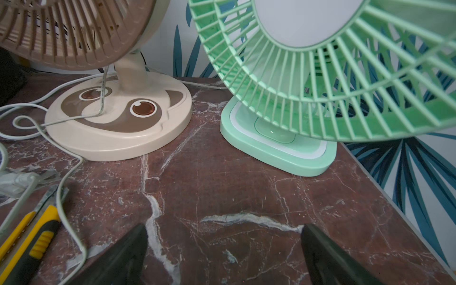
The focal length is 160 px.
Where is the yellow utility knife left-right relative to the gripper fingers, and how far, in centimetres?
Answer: 16.6 cm left
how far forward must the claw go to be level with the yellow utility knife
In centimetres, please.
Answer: approximately 3.0 cm
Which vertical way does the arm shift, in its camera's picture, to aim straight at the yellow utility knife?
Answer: down
